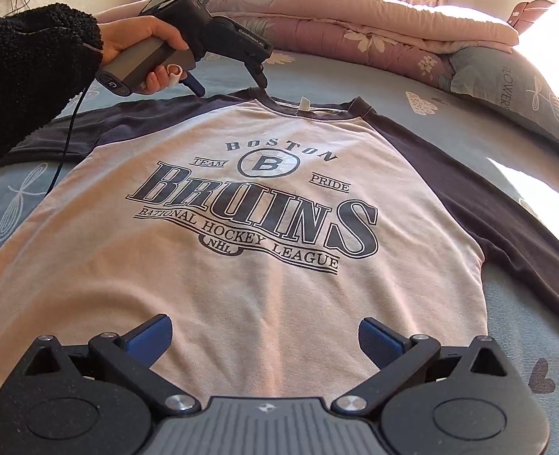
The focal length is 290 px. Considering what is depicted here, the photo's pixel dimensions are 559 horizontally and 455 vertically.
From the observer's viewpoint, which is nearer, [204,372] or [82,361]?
[82,361]

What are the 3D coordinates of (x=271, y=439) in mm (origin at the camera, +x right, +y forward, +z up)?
(-1, 43, -39)

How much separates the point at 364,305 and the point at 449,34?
0.845 m

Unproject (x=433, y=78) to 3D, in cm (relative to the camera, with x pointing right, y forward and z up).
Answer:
(42.8, 65.0, 41.9)

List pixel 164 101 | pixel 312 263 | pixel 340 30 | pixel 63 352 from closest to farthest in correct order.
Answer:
1. pixel 63 352
2. pixel 312 263
3. pixel 164 101
4. pixel 340 30

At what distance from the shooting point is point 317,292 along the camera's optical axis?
19.1 cm

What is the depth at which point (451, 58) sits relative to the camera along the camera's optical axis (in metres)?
0.624

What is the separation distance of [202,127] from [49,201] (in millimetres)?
202

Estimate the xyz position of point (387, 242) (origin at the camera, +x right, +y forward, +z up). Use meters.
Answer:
(0.088, 0.226, -0.011)

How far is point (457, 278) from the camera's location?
0.203 meters

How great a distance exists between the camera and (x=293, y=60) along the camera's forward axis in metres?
0.652

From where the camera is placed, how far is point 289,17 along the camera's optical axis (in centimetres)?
69.7

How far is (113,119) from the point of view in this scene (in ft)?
1.193

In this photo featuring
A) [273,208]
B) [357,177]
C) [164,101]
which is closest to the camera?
[273,208]

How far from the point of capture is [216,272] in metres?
0.198

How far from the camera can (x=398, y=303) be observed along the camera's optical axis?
0.184 m

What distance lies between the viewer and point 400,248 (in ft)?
0.729

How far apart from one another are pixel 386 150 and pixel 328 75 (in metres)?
0.335

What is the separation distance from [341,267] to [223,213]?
10.1 centimetres

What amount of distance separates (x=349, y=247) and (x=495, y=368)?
0.160 m

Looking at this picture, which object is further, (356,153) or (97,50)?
(356,153)

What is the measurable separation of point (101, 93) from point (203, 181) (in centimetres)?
43.1
